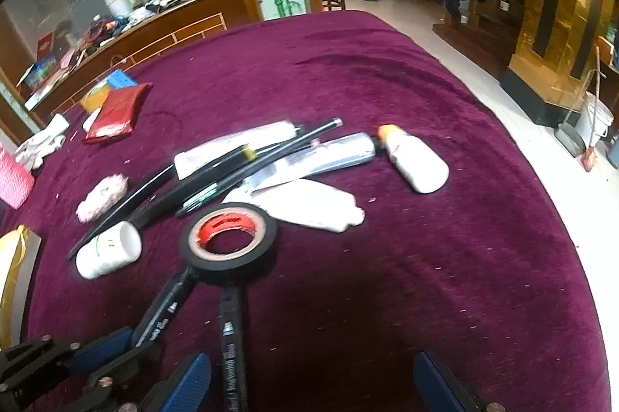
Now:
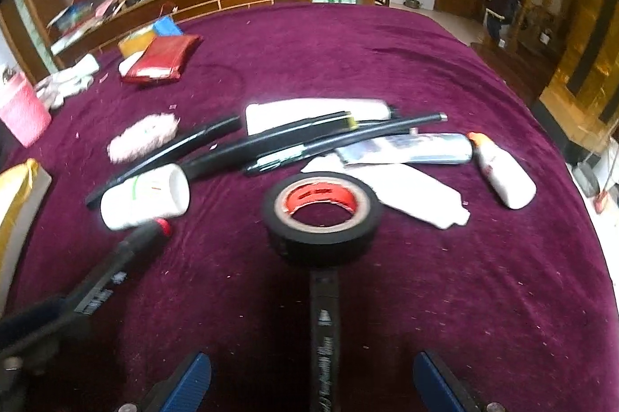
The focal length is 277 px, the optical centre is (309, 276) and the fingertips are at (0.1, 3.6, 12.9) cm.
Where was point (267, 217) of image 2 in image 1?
[185, 253]
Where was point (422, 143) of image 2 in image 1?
[317, 154]
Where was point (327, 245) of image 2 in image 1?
[232, 269]
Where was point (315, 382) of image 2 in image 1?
[225, 381]
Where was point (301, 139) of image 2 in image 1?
[214, 178]
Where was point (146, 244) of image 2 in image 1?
[113, 287]
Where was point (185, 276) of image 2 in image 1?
[144, 308]
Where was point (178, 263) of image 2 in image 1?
[138, 298]
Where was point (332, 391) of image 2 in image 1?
[239, 386]
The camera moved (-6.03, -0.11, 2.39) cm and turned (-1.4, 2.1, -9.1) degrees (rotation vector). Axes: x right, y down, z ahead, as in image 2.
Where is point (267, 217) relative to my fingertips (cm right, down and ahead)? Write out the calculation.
Same point in image 1: (185, 253)
Lens distortion: too large to triangulate
Depth by eye ≈ 13.5 cm
Right of the camera = (x - centre x) × depth / focal length = (267 - 309) × 13.5 / 277 = -2.0 cm
Down from the camera = (y - centre y) × depth / focal length = (217 - 276) × 13.5 / 277 = -2.9 cm
From the fingertips = (right, down, depth) - fingertips = (-2.0, -2.9, 13.5) - (0.1, 3.6, 12.9) = (-2.1, -6.5, 0.6) cm
Would the fingertips close on that exact spot? no
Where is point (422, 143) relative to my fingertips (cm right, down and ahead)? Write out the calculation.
Same point in image 1: (317, 154)
Lens distortion: too large to triangulate
Depth by eye ≈ 15.5 cm
Right of the camera ≈ 7.4 cm
Down from the camera ≈ -8.7 cm
From the fingertips = (right, down, depth) - fingertips = (7.4, -8.7, 15.5) - (0.1, 3.6, 12.9) = (7.3, -12.3, 2.6) cm
Would the fingertips close on that exact spot? no
